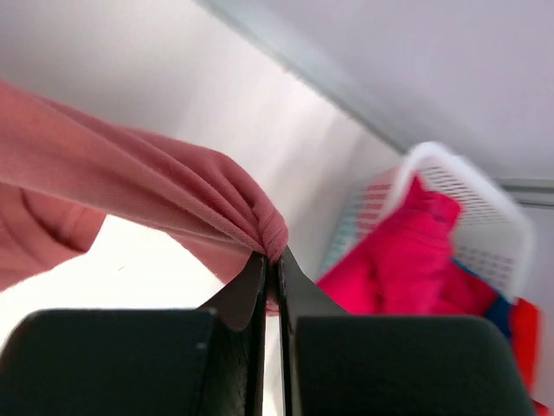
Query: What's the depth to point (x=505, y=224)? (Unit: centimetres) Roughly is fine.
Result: 42 centimetres
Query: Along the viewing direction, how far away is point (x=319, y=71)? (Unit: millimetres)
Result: 371 millimetres
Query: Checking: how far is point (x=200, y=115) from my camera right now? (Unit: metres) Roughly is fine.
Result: 0.31 metres
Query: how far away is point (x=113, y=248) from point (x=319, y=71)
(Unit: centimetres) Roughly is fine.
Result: 27 centimetres
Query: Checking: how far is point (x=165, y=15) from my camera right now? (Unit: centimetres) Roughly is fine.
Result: 29 centimetres
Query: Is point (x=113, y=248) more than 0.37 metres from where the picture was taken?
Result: nope
